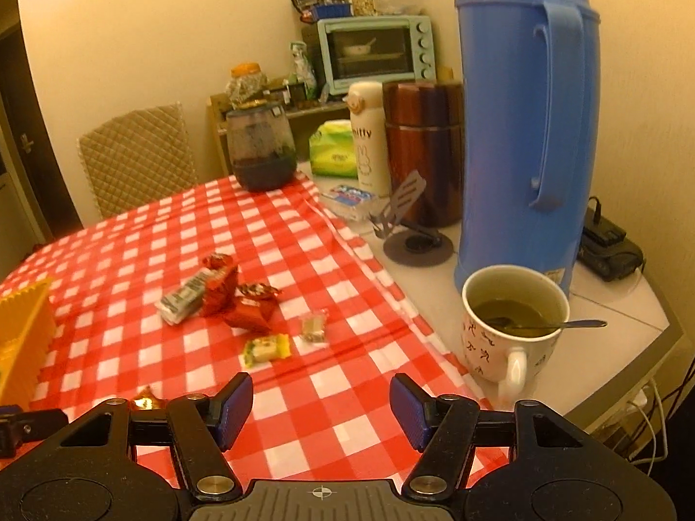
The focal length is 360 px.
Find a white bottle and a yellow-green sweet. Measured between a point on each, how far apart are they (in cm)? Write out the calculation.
White bottle: pixel (369, 138), depth ≈ 52.5 cm
Yellow-green sweet: pixel (268, 349), depth ≈ 33.3 cm
Difference across the image ≈ 31.8 cm
Depth difference = 52.5 - 33.3 = 19.2 cm
Distance = sqrt(difference across the image^2 + depth difference^2) = sqrt(31.8^2 + 19.2^2) = 37.1 cm
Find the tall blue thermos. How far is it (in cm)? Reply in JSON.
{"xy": [526, 123], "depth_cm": 21.6}
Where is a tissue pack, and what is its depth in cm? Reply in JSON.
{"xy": [335, 154], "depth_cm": 66.7}
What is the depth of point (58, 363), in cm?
36.8
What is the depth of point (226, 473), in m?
0.061
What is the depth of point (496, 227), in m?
0.290
